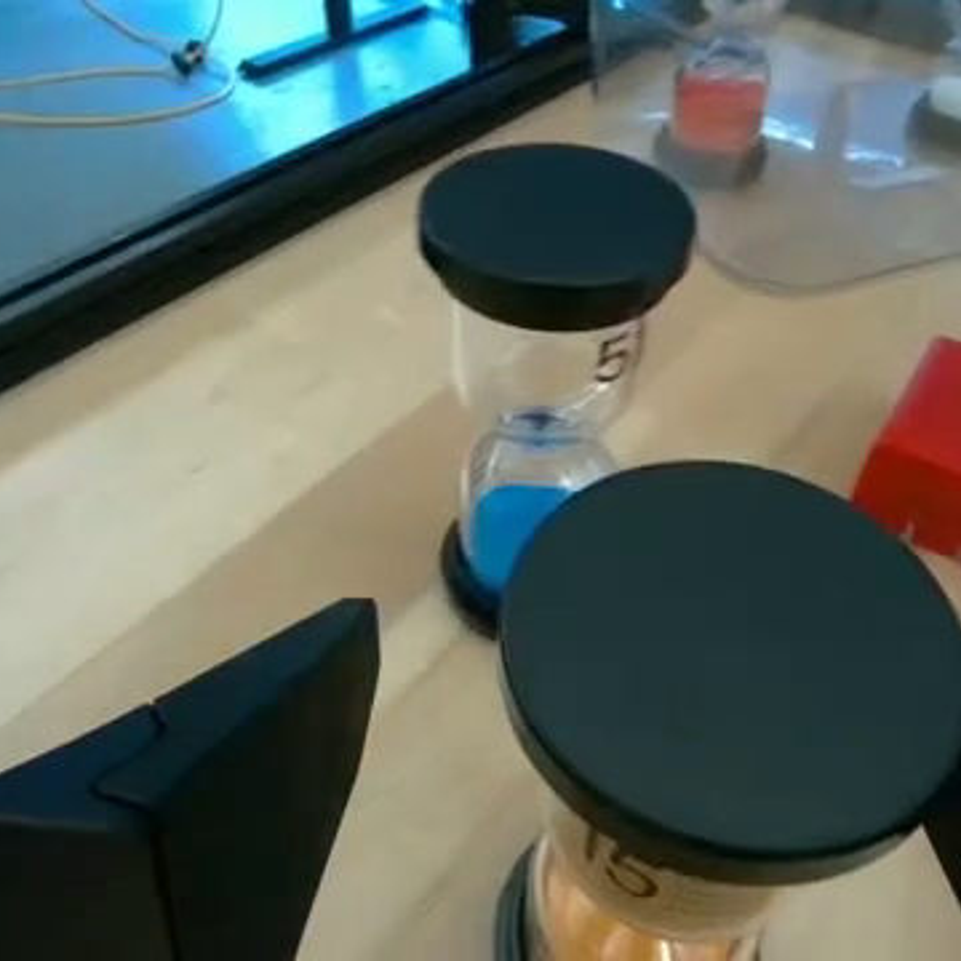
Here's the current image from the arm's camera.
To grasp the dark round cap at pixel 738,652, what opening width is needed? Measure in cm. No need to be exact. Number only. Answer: 4
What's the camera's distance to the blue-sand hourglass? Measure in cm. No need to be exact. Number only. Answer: 14
